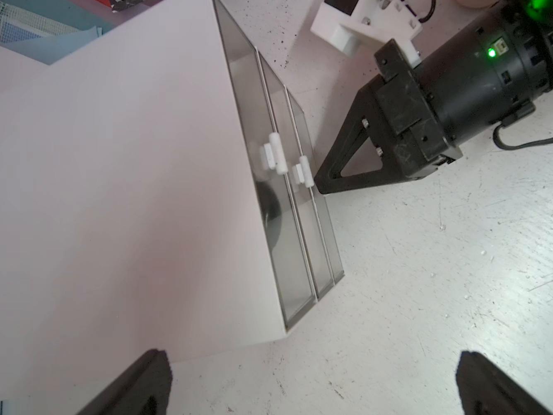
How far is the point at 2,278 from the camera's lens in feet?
0.610

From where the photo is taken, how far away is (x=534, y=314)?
0.600ft

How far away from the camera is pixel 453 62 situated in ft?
0.464

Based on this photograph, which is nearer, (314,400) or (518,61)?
(518,61)

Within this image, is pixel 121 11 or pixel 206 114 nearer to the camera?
pixel 206 114

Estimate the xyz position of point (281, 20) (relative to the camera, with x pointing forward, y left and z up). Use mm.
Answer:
(285, -8, 177)

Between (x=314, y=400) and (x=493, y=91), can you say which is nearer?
(x=493, y=91)

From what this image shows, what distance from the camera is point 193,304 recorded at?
132 millimetres

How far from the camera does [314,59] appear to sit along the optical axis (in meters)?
0.269

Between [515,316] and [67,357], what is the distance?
29.2cm

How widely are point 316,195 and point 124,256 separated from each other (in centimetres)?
13.3

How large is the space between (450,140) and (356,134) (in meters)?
0.068

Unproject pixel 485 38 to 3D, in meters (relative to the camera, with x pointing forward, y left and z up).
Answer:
(0.133, -0.113, 0.086)

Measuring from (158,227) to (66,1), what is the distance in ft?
1.087

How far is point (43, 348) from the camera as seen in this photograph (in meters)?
0.169

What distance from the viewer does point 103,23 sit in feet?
1.060

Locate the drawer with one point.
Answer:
(283, 207)

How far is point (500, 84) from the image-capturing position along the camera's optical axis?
0.432 feet
